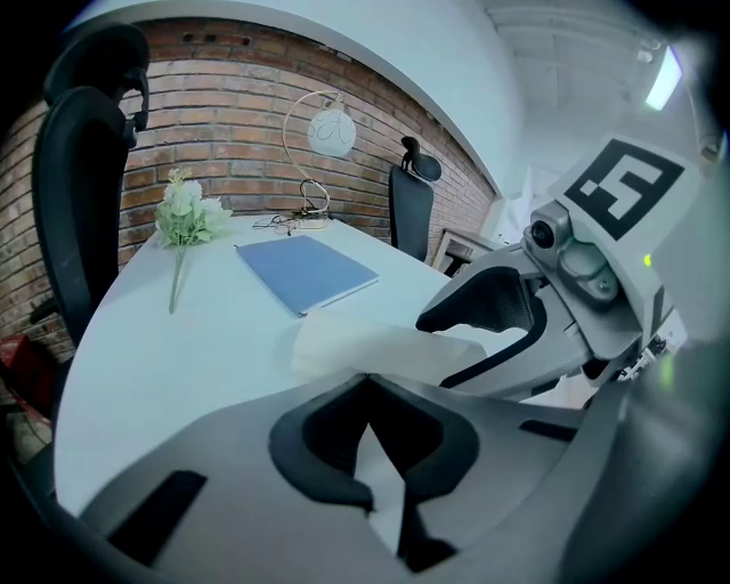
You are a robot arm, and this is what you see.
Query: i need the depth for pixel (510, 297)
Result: 11.3 centimetres.
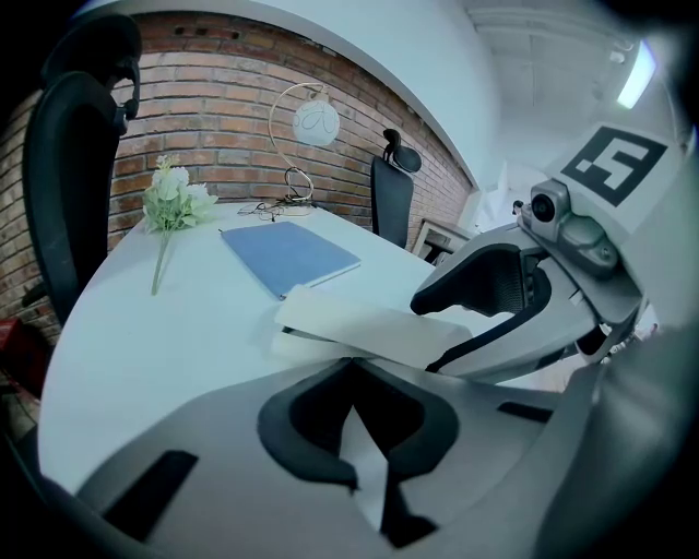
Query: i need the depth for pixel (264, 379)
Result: 10.2 centimetres.
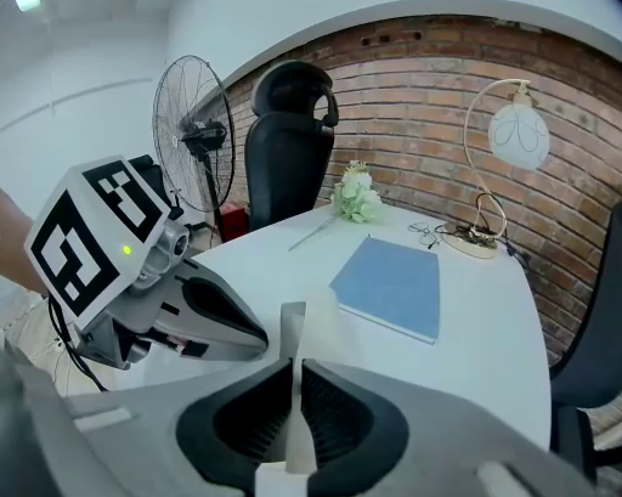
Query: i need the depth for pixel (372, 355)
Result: 16.7 centimetres.
